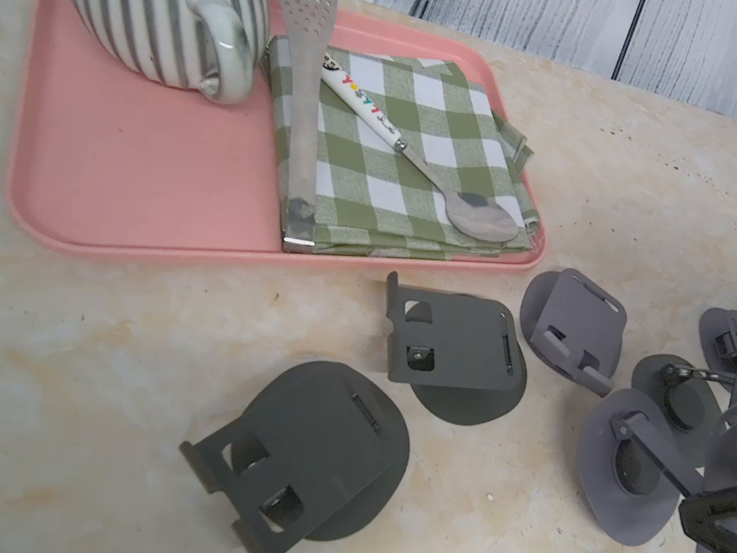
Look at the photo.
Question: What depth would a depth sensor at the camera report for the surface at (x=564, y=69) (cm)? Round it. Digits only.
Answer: 49

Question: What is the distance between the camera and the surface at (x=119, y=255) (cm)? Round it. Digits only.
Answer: 26

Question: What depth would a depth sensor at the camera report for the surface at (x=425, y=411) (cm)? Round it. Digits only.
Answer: 26

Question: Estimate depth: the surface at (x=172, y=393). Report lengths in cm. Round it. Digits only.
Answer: 23

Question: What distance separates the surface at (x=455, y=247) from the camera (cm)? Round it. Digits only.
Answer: 31

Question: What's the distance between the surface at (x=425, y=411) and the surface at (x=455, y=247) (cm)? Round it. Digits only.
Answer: 11

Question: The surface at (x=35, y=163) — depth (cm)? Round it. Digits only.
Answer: 28

